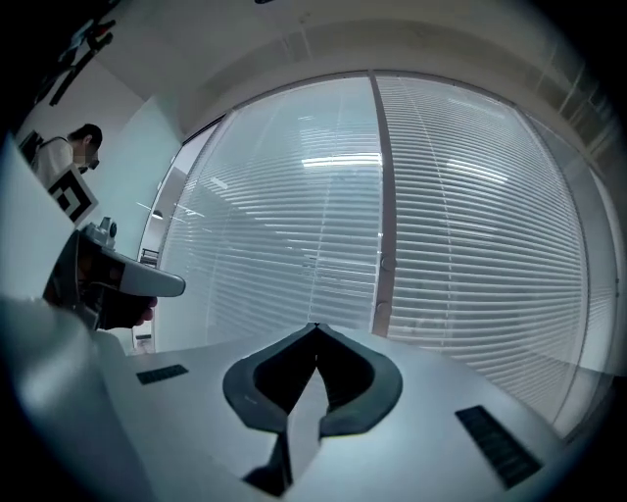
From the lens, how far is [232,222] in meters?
0.494

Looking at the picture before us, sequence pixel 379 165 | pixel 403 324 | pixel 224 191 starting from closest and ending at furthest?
pixel 403 324
pixel 379 165
pixel 224 191

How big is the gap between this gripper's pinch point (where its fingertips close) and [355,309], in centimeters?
24.4

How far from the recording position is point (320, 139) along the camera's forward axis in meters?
0.470

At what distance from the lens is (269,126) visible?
0.591 m

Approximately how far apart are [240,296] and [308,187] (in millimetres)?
390

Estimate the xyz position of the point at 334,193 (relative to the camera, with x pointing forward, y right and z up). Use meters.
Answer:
(0.401, 0.058, 0.156)

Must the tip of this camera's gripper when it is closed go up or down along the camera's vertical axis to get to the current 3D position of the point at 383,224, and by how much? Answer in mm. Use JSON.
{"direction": "up", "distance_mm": 112}

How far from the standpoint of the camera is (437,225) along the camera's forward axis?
11.44 inches

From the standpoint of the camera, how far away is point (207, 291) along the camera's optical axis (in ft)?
1.491

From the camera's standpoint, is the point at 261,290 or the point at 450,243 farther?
the point at 261,290

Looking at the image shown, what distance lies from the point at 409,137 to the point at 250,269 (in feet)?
2.159

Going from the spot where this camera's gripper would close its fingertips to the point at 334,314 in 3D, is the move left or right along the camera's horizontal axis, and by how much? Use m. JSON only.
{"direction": "right", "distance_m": 0.054}

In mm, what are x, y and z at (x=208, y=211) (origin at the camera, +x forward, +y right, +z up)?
(557, -465, 165)

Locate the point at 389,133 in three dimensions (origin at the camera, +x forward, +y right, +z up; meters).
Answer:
(0.385, 0.249, 0.381)

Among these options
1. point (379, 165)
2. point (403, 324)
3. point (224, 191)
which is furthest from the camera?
point (224, 191)

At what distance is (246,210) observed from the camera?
486 mm

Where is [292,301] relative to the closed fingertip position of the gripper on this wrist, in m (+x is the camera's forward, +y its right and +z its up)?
(0.255, -0.048, -0.081)

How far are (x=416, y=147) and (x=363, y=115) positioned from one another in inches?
10.35

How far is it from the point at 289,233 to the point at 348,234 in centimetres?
16.3

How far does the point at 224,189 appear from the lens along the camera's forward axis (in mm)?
556

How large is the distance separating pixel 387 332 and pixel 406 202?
30.8 cm

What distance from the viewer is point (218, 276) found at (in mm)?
452

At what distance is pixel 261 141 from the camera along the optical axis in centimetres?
57.4

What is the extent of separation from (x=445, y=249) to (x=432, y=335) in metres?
0.194

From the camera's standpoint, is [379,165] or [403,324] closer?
[403,324]
